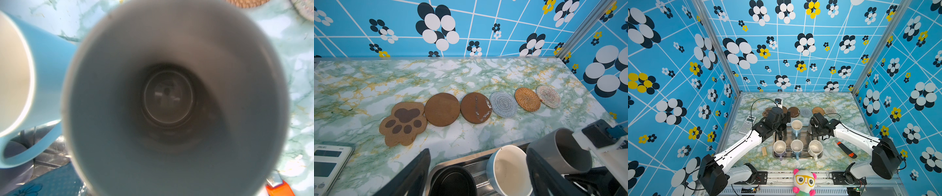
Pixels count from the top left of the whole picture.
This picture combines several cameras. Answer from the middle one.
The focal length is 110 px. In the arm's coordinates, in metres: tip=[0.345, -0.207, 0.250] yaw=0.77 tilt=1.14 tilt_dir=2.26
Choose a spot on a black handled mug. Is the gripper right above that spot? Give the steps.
Black handled mug: at (452, 181)
Spot straight below the gripper: (462, 170)
Error right in the picture ≈ -0.015 m
Error up in the picture ≈ -0.014 m
Picture right, in the arm's axes = (cos(yaw), sin(yaw)) = (cos(0.77), sin(0.77)) = (0.718, 0.696)
Picture up, in the arm's axes = (-sin(yaw), cos(yaw)) = (-0.696, 0.718)
Move = error right · picture right + error up · picture up = -0.015 · (0.718, 0.696) + (-0.014) · (-0.696, 0.718) = (-0.001, -0.020) m
Goal = tip + move = (0.345, -0.207) + (-0.001, -0.020) = (0.344, -0.227) m
Distance to move = √((-0.001)² + (-0.020)²) = 0.02002 m
Lined up (within 0.02 m)? 0.02002 ≥ 0.02, so no
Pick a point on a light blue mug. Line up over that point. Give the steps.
Light blue mug: at (507, 169)
Spot straight below the gripper: (462, 170)
Error right in the picture ≈ 0.122 m
Error up in the picture ≈ 0.008 m
Picture right, in the arm's axes = (cos(yaw), sin(yaw)) = (cos(0.77), sin(0.77)) = (0.718, 0.696)
Picture up, in the arm's axes = (-sin(yaw), cos(yaw)) = (-0.696, 0.718)
Move = error right · picture right + error up · picture up = 0.122 · (0.718, 0.696) + 0.008 · (-0.696, 0.718) = (0.082, 0.091) m
Goal = tip + move = (0.345, -0.207) + (0.082, 0.091) = (0.427, -0.116) m
Distance to move = √(0.082² + 0.091²) = 0.122 m
Already lined up (within 0.02 m)? 0.122 ≥ 0.02, so no
